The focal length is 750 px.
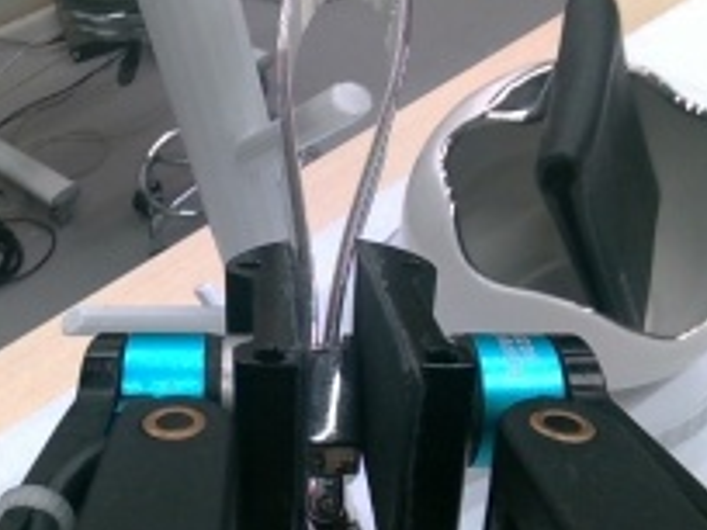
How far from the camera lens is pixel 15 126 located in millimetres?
1778

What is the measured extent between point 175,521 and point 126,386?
0.030 metres

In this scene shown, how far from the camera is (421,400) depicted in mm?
82

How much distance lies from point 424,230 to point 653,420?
12.0 cm

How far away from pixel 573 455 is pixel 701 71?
0.493 metres

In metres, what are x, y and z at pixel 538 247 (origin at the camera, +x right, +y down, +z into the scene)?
(0.067, -0.006, 0.287)

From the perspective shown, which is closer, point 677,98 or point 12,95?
point 677,98

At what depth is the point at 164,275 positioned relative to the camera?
442 millimetres

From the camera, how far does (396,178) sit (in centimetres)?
47.8

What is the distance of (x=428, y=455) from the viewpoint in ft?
0.274

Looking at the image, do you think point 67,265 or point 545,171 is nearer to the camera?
point 545,171

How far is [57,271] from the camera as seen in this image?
54.69 inches

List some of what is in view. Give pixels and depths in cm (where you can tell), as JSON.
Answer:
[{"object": "white post", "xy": [192, 77], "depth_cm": 15.4}, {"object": "metal keychain", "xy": [337, 147]}]

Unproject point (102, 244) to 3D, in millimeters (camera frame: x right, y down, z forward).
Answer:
(-494, -41, 1430)

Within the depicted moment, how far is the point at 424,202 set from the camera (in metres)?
0.288

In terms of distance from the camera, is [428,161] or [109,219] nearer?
[428,161]

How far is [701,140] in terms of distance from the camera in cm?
32.7

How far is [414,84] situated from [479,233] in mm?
1449
